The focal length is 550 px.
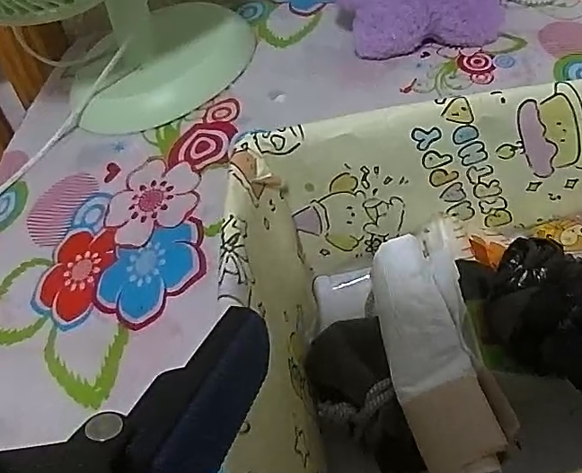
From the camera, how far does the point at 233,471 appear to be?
0.438ft

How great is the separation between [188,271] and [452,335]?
172 millimetres

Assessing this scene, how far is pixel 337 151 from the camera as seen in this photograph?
212mm

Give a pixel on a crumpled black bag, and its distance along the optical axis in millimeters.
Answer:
(569,308), 169 millimeters

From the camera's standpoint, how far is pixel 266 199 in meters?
0.215

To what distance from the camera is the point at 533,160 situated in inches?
8.48

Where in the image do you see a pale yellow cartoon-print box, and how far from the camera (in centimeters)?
[426,155], 21.4 centimeters

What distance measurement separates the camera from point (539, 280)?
0.570 ft

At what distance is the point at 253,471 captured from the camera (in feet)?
0.445

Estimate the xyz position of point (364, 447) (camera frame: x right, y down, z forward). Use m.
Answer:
(0.023, 0.079, 0.197)

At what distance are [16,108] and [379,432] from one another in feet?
1.993

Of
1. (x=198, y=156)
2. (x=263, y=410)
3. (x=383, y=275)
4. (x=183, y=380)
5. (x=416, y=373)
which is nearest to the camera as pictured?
(x=183, y=380)

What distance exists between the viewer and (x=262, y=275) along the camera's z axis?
19.4 cm

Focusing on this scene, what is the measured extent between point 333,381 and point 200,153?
8.54 inches

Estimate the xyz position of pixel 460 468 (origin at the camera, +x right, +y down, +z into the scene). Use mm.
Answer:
(46, 71, 150)

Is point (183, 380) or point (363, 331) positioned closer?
point (183, 380)

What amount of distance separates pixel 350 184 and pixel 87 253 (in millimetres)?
197

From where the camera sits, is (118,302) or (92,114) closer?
(118,302)

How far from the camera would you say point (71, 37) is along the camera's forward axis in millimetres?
550
